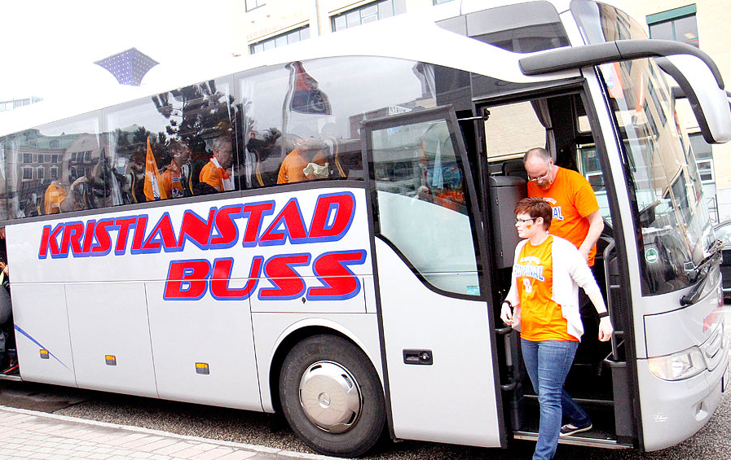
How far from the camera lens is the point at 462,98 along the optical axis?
193 inches

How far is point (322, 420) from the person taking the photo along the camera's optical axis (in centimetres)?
568

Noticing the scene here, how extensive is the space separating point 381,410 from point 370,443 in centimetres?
32

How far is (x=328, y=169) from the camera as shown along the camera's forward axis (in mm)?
5556

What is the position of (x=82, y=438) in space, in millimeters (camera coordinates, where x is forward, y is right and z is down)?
(6468, -2712, 2001)

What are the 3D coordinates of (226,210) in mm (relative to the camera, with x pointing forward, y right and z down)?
(6172, -1256, -177)

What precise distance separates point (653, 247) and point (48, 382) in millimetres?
7015

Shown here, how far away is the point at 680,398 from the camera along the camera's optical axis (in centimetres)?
439

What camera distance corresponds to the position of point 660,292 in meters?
4.40

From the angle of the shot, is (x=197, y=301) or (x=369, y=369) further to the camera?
(x=197, y=301)

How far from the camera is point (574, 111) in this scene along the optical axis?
623 centimetres

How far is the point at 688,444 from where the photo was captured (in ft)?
17.6

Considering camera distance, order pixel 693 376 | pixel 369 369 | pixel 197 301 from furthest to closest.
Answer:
pixel 197 301
pixel 369 369
pixel 693 376

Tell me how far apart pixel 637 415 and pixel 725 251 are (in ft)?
28.6

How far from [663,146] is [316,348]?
312cm

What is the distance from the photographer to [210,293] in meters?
6.39

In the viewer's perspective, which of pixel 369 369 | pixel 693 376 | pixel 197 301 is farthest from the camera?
pixel 197 301

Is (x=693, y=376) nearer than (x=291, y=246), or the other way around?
(x=693, y=376)

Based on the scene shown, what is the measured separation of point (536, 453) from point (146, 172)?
454 cm

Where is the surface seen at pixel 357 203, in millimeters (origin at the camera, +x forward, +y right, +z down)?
(5363, -65, -210)

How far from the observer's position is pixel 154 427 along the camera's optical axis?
727cm

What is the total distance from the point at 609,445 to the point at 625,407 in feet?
0.87

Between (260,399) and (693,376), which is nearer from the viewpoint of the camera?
(693,376)
